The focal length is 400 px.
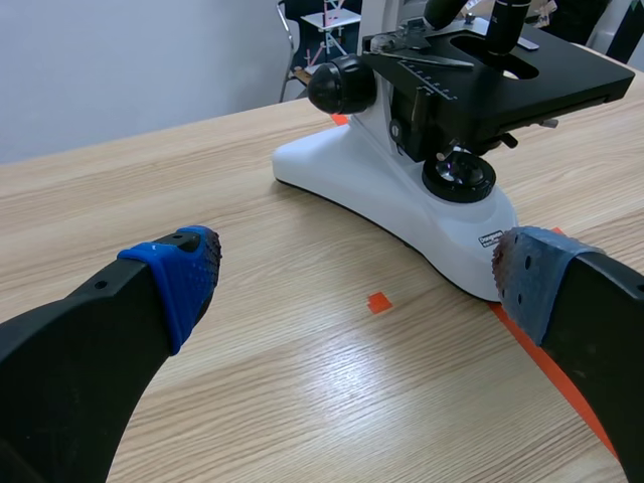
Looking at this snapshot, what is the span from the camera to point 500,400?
0.988 feet

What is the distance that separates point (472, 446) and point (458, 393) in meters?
0.04

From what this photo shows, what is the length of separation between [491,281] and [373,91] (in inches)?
8.03

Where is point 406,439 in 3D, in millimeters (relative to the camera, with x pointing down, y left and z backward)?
(138, -58, -284)

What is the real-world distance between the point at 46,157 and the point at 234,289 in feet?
1.17

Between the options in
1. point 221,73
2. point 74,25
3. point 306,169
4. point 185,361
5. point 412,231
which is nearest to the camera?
point 185,361

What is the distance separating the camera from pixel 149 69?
1.29 metres

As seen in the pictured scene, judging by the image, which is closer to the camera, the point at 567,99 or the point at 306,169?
the point at 567,99

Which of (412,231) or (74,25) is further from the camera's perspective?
(74,25)

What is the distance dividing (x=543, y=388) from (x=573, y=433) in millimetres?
34

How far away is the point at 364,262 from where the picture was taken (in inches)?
15.57

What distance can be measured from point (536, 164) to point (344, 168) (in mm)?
269

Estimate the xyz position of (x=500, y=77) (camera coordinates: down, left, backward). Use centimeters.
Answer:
(-11.2, -11.5, -25.7)

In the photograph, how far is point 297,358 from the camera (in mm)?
327

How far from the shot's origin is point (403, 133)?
356mm

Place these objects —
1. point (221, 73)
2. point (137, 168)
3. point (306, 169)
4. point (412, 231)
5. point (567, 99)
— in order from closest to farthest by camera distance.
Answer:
point (567, 99) → point (412, 231) → point (306, 169) → point (137, 168) → point (221, 73)

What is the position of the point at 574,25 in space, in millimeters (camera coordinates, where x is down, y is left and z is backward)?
(-1283, -1428, -2250)

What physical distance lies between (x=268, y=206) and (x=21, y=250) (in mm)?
261

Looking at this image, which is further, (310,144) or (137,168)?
(137,168)

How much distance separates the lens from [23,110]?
117.6cm

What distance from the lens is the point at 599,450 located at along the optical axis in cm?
27.8

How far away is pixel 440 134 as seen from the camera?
342mm

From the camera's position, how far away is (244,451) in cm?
27.9
